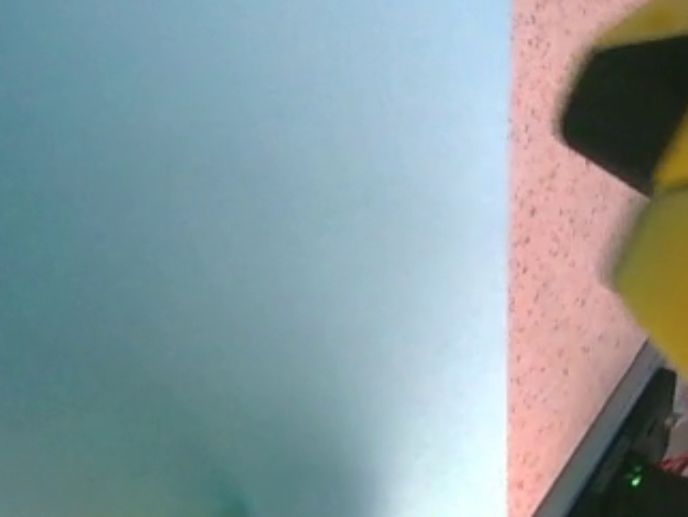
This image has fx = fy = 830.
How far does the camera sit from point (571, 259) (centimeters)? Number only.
34.4
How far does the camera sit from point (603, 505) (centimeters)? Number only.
43.8
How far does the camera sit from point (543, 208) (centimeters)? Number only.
30.8
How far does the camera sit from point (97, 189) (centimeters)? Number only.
8.0
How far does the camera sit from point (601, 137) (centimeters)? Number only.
13.1
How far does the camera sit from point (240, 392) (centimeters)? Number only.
8.8
